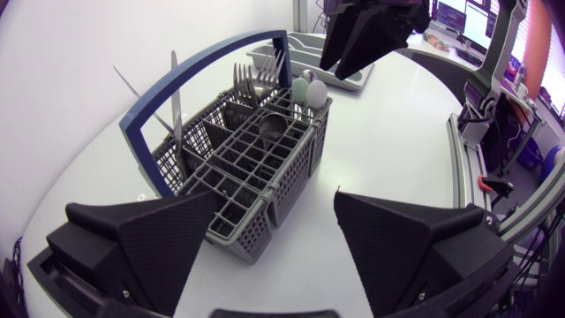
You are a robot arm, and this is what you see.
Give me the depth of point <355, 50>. around 17.0 centimetres
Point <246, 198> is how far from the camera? around 16.9 centimetres
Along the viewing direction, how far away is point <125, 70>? around 48.5 centimetres
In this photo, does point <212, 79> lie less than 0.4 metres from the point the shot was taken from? no
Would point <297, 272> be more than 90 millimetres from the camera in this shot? yes
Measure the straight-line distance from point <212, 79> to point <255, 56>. around 15.3 centimetres
